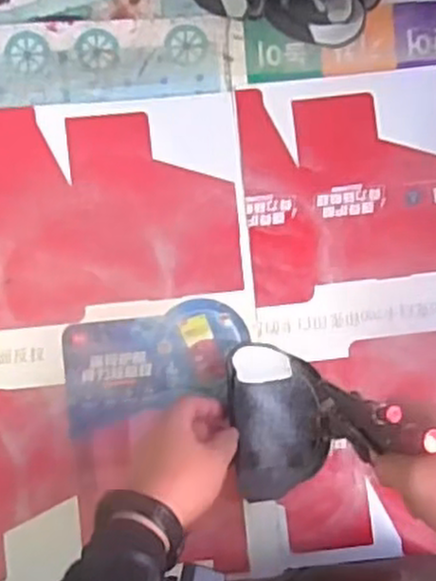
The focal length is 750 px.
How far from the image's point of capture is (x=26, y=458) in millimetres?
710

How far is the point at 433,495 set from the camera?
45.3 centimetres

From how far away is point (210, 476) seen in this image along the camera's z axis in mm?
546

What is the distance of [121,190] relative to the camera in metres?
0.747

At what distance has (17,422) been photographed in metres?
0.715

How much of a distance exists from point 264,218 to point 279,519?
28.9cm

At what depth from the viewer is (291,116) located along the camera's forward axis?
75.8 centimetres

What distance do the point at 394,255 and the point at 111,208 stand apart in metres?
0.278

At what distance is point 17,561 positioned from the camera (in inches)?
27.14

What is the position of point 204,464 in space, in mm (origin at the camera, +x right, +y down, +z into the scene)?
(-10, 131, 548)

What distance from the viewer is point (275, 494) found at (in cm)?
69.4

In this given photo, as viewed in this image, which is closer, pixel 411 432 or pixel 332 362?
pixel 411 432

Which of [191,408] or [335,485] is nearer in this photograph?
[191,408]

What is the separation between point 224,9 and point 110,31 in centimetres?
11.2

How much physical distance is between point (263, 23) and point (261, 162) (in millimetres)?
140

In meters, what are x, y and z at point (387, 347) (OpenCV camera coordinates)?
(0.164, 0.057, 0.723)

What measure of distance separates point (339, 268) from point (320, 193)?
0.075 m

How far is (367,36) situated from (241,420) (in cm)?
39.6

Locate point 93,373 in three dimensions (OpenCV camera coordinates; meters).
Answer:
(-0.119, 0.082, 0.720)

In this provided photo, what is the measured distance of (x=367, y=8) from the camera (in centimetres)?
73.1

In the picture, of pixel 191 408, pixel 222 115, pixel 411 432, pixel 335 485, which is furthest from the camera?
pixel 222 115

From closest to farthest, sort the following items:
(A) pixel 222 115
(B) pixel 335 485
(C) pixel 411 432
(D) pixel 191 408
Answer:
(C) pixel 411 432, (D) pixel 191 408, (B) pixel 335 485, (A) pixel 222 115
